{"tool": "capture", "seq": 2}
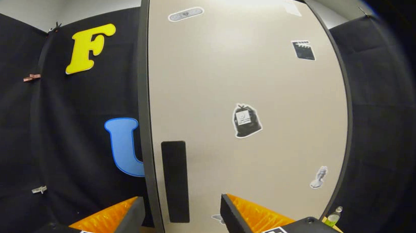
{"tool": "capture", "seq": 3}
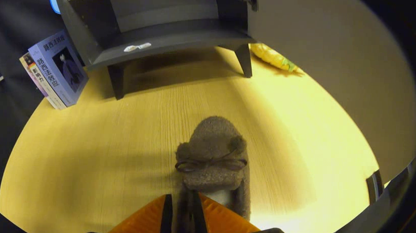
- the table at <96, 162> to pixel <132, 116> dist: 128 mm
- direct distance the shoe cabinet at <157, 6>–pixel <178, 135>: 497 mm
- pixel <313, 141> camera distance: 256 mm
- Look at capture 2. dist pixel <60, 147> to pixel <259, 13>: 934 mm
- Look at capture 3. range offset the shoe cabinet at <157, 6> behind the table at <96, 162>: 184 mm
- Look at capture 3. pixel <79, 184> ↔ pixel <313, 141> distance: 421 mm
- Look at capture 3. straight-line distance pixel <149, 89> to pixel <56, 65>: 278 mm
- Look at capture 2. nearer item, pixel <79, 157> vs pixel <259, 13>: Pixel <259, 13>
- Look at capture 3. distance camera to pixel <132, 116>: 311 mm
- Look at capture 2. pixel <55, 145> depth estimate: 529 mm
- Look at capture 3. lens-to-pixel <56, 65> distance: 276 mm
